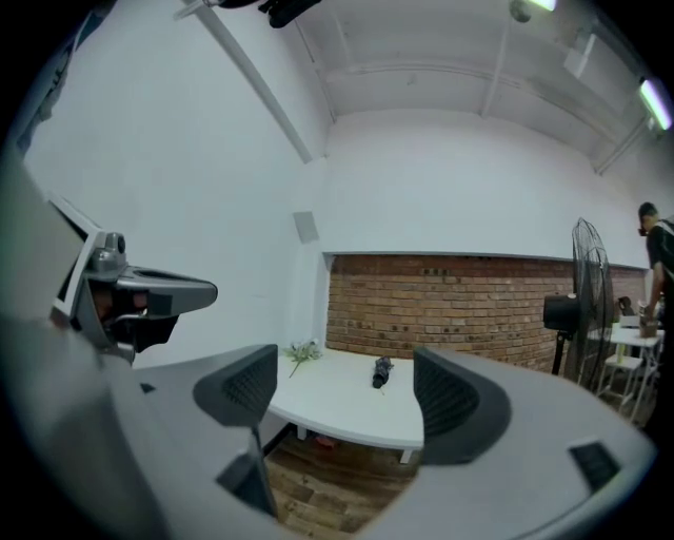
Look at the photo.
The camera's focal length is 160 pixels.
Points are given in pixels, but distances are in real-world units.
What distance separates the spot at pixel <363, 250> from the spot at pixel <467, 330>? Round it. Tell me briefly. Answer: 94 centimeters
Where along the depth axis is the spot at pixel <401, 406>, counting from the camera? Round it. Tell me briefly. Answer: It's about 40 centimeters away.
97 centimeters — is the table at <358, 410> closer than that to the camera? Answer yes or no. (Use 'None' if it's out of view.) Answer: Yes.
